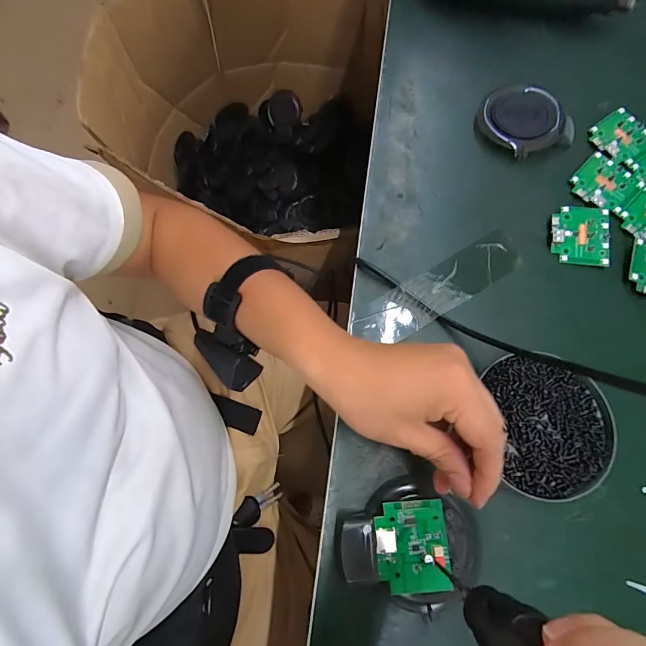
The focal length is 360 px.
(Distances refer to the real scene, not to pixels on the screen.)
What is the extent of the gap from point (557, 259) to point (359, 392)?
10.33 inches

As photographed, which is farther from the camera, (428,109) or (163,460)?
(428,109)

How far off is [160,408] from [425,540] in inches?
9.30

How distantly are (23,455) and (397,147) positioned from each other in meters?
0.406

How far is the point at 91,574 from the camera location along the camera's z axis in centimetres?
23.9

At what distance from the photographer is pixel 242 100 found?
901 millimetres

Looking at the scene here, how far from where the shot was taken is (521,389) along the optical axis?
0.296 m

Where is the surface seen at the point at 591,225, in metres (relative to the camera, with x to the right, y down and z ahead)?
(0.261, -0.095, 0.354)

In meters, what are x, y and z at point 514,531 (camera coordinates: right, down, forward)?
(0.148, 0.161, 0.282)

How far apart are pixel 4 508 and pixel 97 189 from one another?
0.724 feet

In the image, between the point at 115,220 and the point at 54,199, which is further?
the point at 115,220

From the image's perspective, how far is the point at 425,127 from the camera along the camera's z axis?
1.310 ft

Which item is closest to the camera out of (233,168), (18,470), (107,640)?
(18,470)

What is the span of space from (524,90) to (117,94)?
2.125 ft

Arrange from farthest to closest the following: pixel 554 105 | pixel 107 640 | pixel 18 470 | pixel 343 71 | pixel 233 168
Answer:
pixel 233 168
pixel 343 71
pixel 554 105
pixel 107 640
pixel 18 470

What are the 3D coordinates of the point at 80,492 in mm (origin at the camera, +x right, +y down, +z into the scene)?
(-154, 108, 231)

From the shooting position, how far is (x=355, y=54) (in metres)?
0.769

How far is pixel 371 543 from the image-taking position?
0.867 ft

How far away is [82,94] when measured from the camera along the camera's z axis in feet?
1.933

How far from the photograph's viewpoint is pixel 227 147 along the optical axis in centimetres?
88.8

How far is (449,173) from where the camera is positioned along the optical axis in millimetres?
378

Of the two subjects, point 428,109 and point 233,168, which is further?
point 233,168

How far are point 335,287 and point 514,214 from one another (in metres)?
0.224
